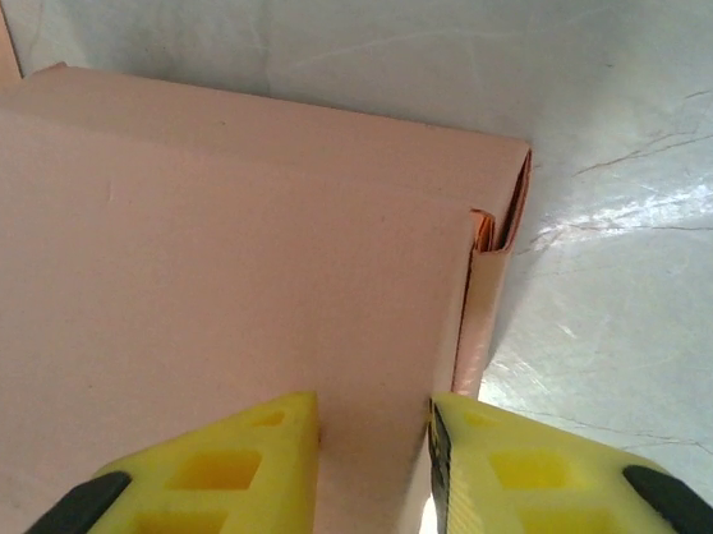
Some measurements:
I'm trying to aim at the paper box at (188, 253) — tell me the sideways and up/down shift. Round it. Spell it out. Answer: Four centimetres left; two centimetres up
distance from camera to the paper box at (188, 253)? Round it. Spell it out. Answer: Eleven centimetres
